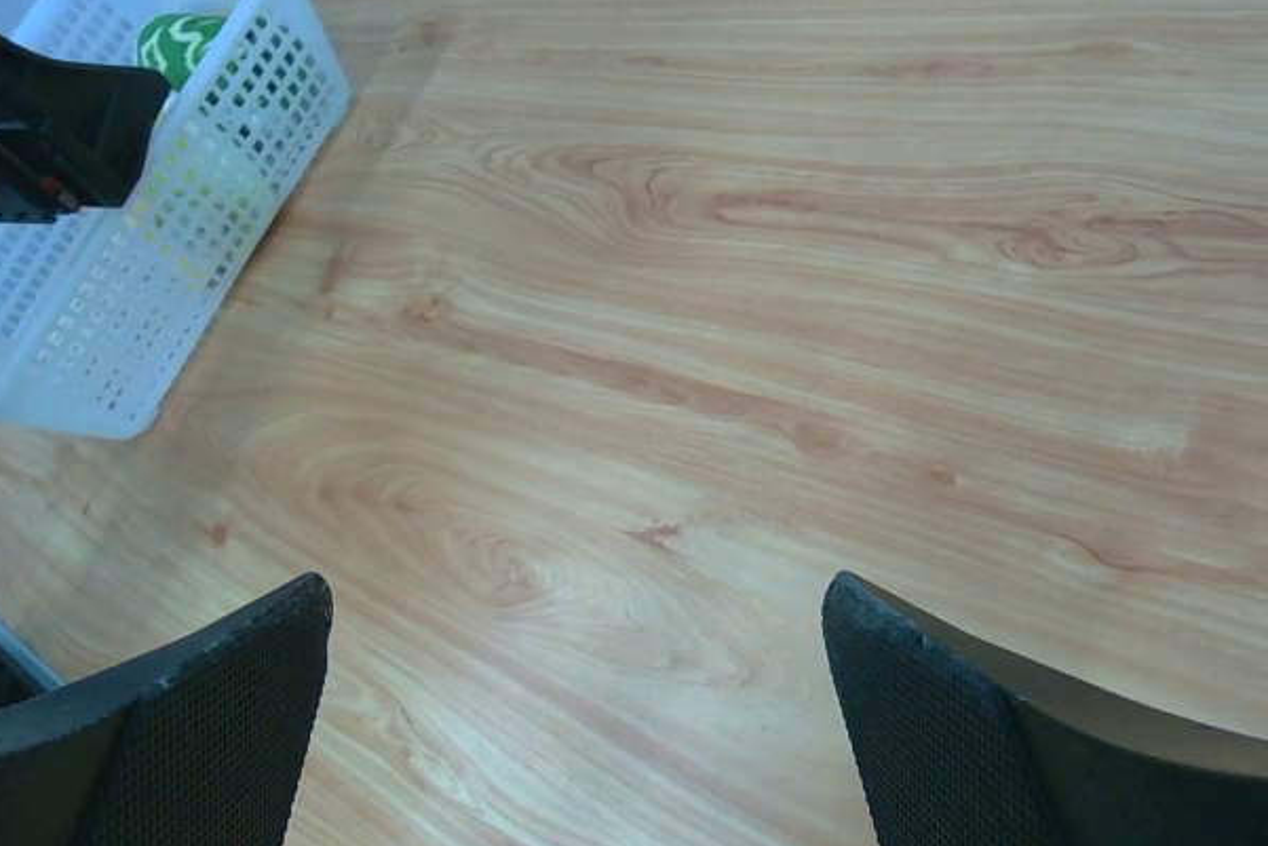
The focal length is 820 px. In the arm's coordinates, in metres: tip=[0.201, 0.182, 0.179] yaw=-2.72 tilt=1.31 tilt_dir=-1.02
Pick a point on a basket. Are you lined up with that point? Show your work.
Basket: pixel (60, 328)
Spot straight below the gripper: (786, 725)
Offset right in the picture ≈ -0.344 m
Offset up in the picture ≈ 0.215 m
Picture right, in the arm's axes = (cos(yaw), sin(yaw)) = (cos(-2.72), sin(-2.72)) = (-0.912, -0.409)
Picture up, in the arm's axes = (-sin(yaw), cos(yaw)) = (0.409, -0.912)
Move = offset right × picture right + offset up × picture up = -0.344 × (-0.912, -0.409) + 0.215 × (0.409, -0.912) = (0.402, -0.055) m
Target = tip + move = (0.201, 0.182) + (0.402, -0.055) = (0.603, 0.127) m
Distance to move = √(0.402² + (-0.055)²) = 0.406 m
Lined up (within 0.02 m)? 0.406 ≥ 0.02, so no
